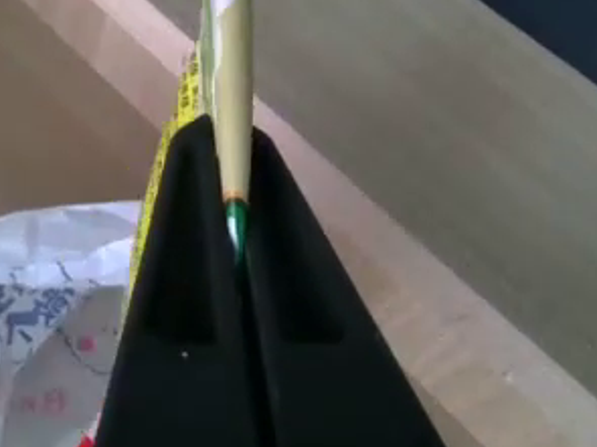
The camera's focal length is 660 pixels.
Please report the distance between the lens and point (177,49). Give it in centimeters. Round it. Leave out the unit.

30

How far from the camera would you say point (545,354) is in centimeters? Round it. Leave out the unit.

28

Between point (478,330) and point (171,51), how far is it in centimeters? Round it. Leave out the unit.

18

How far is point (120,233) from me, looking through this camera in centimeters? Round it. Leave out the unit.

34

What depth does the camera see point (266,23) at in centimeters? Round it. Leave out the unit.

33

